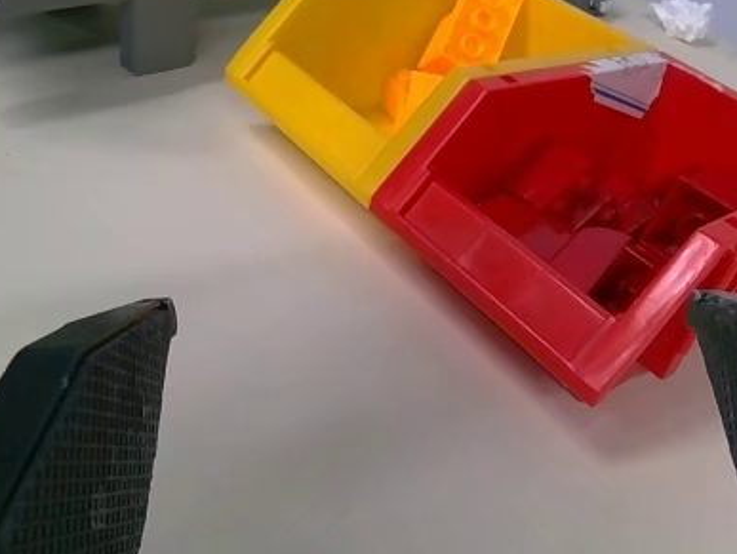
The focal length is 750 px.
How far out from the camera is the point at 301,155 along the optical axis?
14.09 inches

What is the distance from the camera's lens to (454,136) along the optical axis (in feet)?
0.927

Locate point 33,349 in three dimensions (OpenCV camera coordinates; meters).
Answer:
(-0.034, 0.007, 0.077)

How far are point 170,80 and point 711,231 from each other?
0.275m

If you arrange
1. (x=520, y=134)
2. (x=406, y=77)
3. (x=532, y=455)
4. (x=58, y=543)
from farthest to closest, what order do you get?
1. (x=406, y=77)
2. (x=520, y=134)
3. (x=532, y=455)
4. (x=58, y=543)

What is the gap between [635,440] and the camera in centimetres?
25.9

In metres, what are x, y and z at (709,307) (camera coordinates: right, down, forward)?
(0.044, 0.004, 0.097)

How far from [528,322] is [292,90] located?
0.153 metres

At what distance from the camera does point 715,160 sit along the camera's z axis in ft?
1.149

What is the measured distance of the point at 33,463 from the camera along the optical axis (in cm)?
6.3

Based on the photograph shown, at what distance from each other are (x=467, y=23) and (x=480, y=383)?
21.3cm

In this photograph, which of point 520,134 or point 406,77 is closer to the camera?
point 520,134

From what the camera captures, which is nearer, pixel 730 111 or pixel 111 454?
pixel 111 454

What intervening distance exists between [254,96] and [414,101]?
0.090m

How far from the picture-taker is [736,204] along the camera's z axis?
28.0 centimetres

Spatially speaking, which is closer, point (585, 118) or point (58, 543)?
point (58, 543)

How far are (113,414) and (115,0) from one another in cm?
32.4

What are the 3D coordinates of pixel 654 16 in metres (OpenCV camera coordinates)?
(0.266, -0.243, 0.699)

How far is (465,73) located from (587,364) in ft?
0.409

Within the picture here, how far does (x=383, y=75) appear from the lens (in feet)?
1.302

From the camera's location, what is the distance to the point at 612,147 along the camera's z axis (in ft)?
1.177

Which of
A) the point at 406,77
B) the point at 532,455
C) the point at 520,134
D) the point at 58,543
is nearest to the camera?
the point at 58,543

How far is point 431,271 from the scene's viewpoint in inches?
12.15
